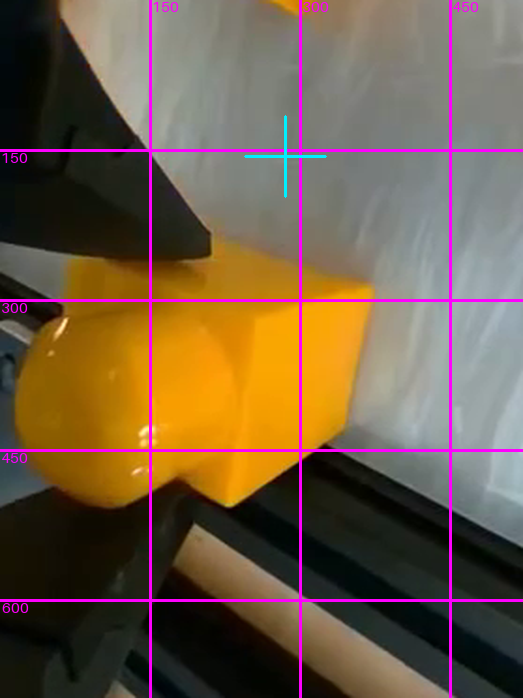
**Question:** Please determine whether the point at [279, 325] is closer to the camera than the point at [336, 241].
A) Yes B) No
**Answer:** A) Yes

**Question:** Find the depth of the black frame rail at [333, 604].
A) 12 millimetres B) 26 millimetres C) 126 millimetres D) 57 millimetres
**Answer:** C) 126 millimetres

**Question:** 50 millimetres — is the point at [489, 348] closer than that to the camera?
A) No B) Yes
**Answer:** A) No

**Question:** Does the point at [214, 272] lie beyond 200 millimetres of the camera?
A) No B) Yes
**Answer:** A) No

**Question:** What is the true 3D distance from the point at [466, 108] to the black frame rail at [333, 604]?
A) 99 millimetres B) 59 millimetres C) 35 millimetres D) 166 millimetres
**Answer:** A) 99 millimetres

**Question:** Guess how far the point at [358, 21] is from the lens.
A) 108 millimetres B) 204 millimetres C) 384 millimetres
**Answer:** A) 108 millimetres

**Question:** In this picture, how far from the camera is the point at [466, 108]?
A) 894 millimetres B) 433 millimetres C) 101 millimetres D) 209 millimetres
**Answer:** C) 101 millimetres

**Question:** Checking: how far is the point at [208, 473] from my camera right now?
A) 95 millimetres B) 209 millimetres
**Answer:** A) 95 millimetres

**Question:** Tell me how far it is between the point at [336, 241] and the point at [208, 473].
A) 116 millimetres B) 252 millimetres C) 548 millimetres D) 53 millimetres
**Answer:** D) 53 millimetres

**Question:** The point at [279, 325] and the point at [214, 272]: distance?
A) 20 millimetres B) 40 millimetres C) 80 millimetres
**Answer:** A) 20 millimetres

